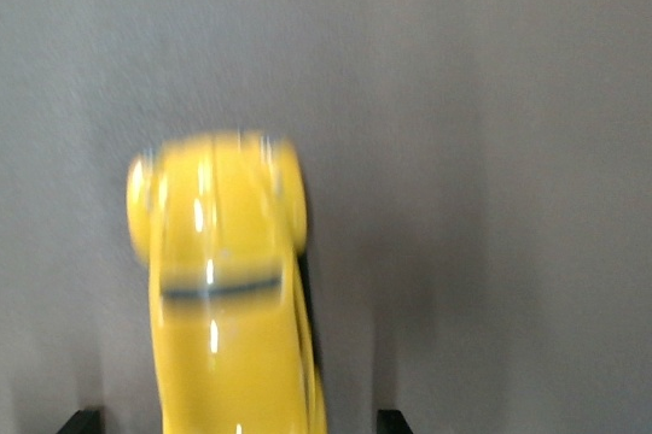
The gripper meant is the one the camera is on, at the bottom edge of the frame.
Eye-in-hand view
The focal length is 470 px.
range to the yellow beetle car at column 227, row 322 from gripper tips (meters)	0.065
